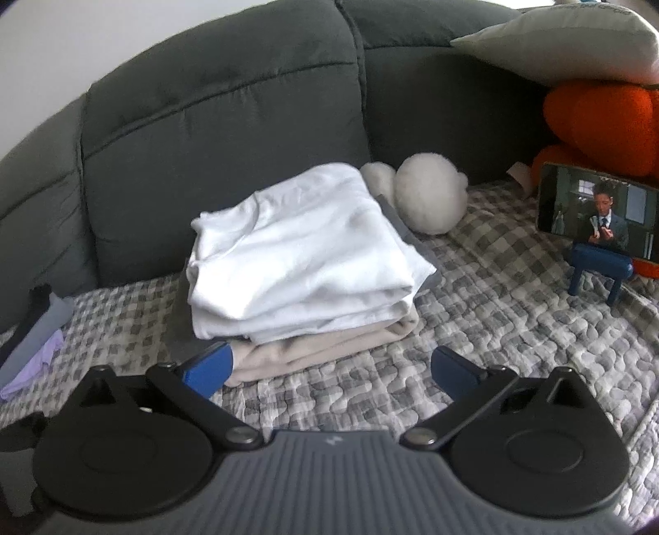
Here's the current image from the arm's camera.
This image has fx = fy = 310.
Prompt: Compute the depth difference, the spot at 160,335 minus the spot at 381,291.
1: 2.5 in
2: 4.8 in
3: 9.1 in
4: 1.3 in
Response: 2

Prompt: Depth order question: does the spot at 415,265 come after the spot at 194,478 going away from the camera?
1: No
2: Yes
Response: 2

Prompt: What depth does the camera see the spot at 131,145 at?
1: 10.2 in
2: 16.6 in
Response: 2

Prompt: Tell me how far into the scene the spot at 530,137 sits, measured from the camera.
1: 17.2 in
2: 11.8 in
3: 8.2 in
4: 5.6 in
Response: 1

